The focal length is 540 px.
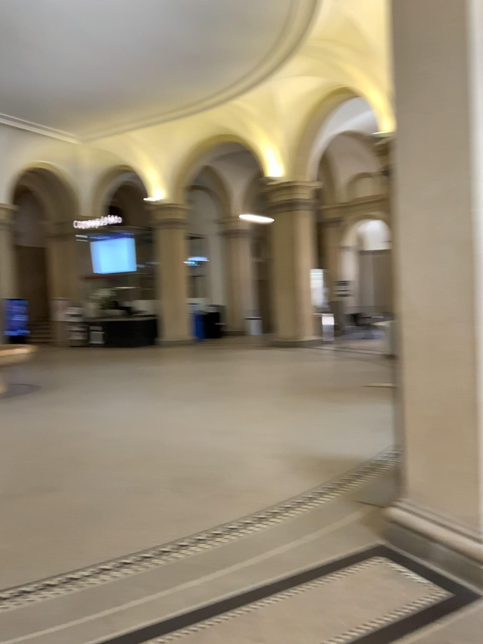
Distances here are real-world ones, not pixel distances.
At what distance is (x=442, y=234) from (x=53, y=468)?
12.8ft

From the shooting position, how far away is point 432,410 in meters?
2.98

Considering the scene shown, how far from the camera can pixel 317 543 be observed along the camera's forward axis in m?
3.23

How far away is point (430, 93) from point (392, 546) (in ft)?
8.37

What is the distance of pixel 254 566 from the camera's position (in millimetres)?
3002

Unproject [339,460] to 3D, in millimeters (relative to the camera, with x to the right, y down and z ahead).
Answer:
(862, 1244, 4766)

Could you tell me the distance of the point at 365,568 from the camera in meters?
2.92

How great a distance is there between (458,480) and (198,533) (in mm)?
1637

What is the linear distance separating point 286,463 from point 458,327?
96.0 inches

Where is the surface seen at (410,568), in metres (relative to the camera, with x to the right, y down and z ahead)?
(0.90, 1.34, 2.90)

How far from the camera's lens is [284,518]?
3.62 m

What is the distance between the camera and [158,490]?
4262 mm

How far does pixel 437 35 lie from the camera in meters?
2.80

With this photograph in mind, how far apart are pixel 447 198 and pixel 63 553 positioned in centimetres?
302

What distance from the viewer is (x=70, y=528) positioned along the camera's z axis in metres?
3.63

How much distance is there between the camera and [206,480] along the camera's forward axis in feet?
14.6

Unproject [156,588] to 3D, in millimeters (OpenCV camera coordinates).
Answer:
(-457, 1417, 2834)
